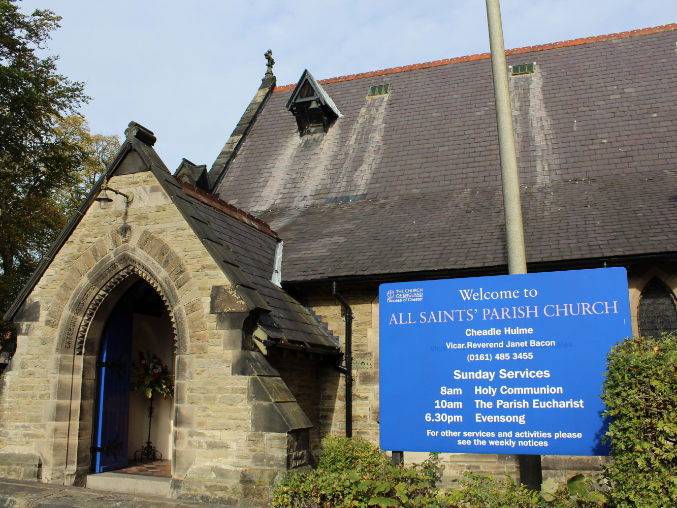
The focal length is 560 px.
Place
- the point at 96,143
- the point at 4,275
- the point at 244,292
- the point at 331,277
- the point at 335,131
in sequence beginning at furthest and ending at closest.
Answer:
the point at 96,143 → the point at 4,275 → the point at 335,131 → the point at 331,277 → the point at 244,292

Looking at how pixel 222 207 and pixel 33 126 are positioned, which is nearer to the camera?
pixel 222 207

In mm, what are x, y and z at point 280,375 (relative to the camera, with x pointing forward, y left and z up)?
(8088, 834, -1733)

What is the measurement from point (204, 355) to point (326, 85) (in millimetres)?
12297

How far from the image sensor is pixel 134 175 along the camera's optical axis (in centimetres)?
904

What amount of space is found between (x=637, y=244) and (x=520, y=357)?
391 cm

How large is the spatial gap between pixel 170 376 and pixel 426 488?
21.2 ft

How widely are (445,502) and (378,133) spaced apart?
36.4ft

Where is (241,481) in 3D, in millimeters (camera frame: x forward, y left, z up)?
(7145, 1222, -2874)

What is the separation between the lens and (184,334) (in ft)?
26.4

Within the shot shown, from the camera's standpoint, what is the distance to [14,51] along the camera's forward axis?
17.7 metres

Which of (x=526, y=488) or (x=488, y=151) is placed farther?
(x=488, y=151)

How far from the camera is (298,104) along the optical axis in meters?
16.1

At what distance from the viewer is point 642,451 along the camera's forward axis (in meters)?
4.96

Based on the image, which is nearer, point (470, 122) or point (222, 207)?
point (222, 207)

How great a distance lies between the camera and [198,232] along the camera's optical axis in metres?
8.28

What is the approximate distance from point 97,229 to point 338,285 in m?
4.08

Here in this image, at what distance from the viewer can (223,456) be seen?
24.2 ft

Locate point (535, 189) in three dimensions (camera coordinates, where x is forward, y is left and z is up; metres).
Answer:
(11.64, -4.10, 1.35)

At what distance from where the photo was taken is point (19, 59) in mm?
17740

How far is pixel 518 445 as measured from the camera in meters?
5.57

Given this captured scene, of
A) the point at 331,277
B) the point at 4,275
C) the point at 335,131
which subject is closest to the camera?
the point at 331,277

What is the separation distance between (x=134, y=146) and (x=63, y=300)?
2.68m
